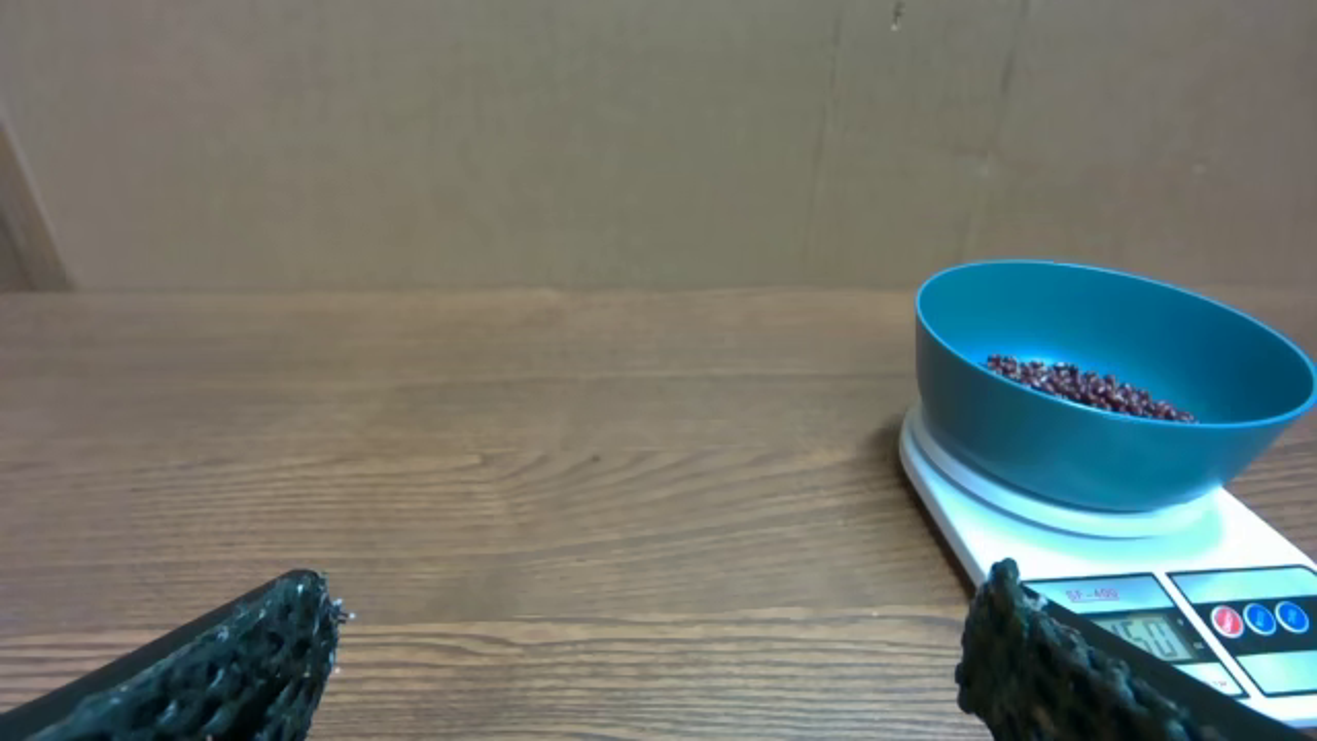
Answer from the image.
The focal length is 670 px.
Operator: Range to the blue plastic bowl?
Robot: 12.7 inches
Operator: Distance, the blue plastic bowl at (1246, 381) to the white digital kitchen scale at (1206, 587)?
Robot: 4.2 inches
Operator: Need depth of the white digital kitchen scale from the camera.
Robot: 11.3 inches
